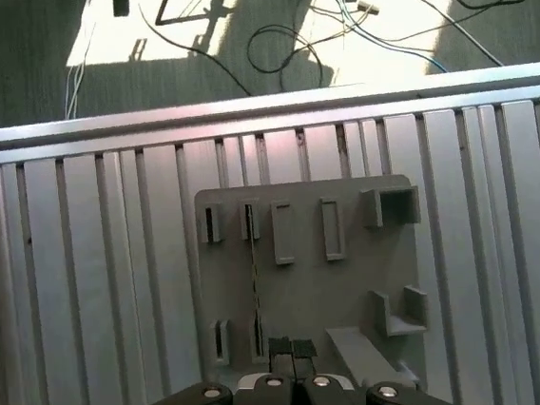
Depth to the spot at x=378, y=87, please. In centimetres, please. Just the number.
37

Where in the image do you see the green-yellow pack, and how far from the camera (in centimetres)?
not in frame

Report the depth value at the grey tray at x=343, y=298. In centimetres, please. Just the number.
36

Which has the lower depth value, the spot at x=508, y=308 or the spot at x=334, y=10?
spot at x=508, y=308

